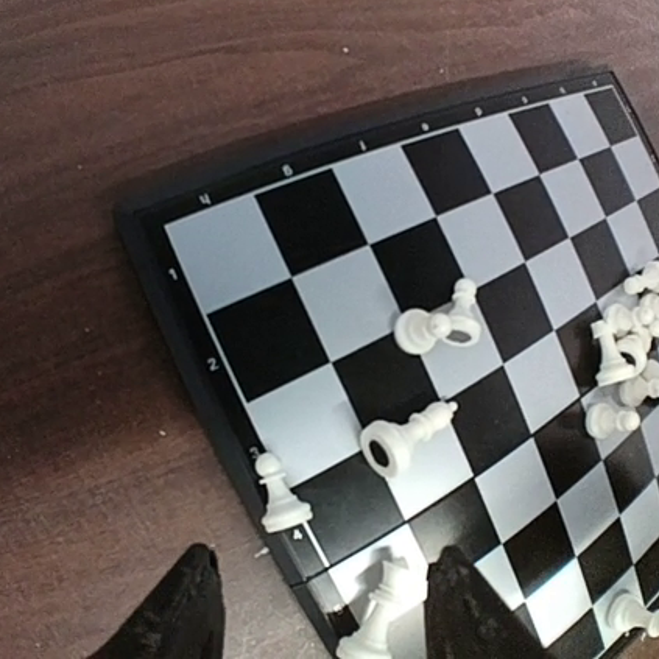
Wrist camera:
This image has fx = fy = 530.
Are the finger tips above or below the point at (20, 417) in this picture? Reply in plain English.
The finger tips appear below the point at (20, 417) in the picture.
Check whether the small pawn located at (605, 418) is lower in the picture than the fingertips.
No.
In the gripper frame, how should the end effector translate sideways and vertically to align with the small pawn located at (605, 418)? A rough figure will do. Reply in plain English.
It's 12 cm right and 4 cm down.
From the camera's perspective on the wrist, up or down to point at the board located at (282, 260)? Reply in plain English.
Up.
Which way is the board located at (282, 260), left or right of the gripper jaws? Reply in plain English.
Left, I think.
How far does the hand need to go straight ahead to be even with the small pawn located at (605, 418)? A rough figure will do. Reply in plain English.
About 10 cm.
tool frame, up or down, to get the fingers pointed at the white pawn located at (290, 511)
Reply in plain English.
The gripper should go down.
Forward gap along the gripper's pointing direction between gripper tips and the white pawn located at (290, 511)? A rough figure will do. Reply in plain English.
Approx. 5 cm.
